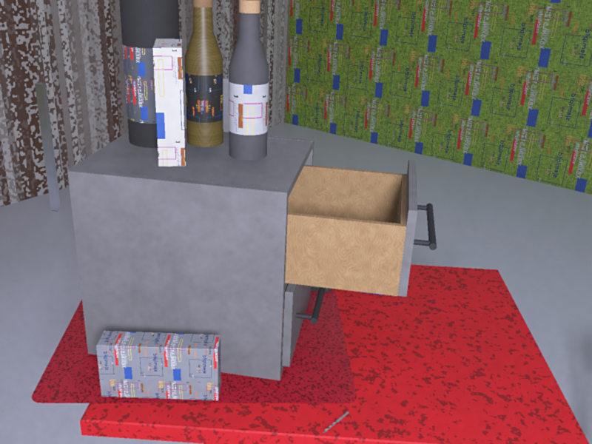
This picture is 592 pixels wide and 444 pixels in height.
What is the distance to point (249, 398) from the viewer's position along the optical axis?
0.913 m

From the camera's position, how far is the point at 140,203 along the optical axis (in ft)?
2.862

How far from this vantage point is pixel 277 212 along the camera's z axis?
0.843 m

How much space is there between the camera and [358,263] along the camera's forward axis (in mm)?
875

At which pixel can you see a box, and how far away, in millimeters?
(160,365), 880 millimeters

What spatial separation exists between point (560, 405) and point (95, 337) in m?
0.724

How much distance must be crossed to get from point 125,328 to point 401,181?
504mm

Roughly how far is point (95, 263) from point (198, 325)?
18.1 cm

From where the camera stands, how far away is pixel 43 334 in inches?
89.97

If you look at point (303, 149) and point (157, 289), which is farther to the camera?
point (303, 149)

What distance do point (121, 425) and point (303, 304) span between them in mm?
354

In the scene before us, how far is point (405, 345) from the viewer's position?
1.054 m

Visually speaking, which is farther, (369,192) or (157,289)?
(369,192)

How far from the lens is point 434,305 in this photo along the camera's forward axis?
1181 millimetres

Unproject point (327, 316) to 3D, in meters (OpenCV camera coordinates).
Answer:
(0.057, 0.172, 1.127)

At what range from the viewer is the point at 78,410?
1.923 metres

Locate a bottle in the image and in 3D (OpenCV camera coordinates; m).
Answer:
(248, 88), at (-0.070, -0.196, 0.906)

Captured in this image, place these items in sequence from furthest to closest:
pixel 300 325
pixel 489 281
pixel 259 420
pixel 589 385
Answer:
pixel 589 385, pixel 489 281, pixel 300 325, pixel 259 420

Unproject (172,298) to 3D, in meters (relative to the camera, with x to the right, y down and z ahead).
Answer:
(-0.185, 0.115, 0.927)
